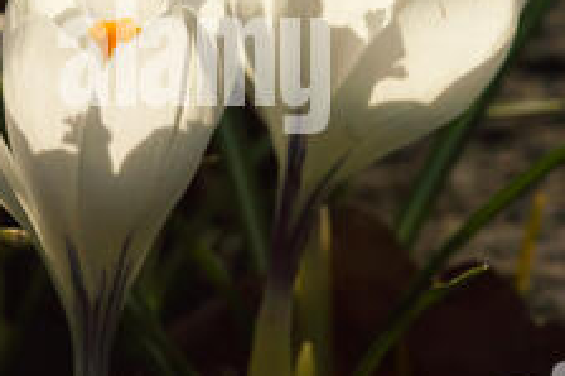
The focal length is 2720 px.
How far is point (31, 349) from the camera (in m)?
0.54
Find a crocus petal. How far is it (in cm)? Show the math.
Position in the image: (46, 132)
Opposite edges: (34, 16), (66, 304)
Apparent size = √((66 − 34)² + (304 − 16)²) = 290 px
Actual size ≈ 4.0 cm
Distance = focal length × actual size ÷ apparent size = 2720 × 4.0 ÷ 290 = 37.5 cm
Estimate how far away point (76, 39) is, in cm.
37.9
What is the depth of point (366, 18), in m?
0.39
